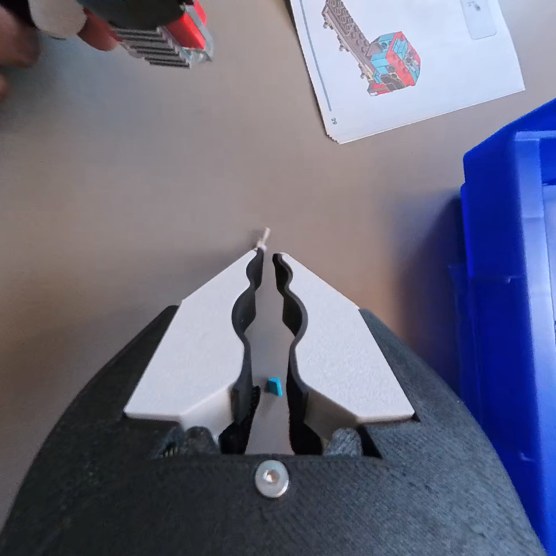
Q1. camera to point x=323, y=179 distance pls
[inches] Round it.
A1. 7

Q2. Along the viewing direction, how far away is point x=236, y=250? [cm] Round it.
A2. 16

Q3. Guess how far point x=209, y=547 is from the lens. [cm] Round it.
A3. 4

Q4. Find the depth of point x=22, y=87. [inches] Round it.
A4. 6

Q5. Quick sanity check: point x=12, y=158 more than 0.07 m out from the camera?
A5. Yes

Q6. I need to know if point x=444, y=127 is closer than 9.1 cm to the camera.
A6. No

